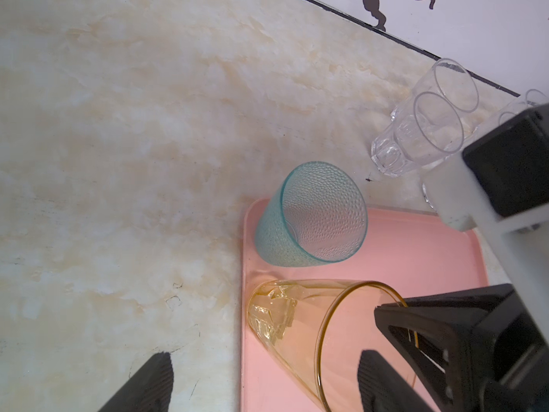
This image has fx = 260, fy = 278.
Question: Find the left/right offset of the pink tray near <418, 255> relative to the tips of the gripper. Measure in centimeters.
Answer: right: 22.8

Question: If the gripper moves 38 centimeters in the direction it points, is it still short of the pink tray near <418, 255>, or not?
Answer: no

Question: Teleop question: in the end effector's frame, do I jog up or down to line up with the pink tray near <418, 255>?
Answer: down

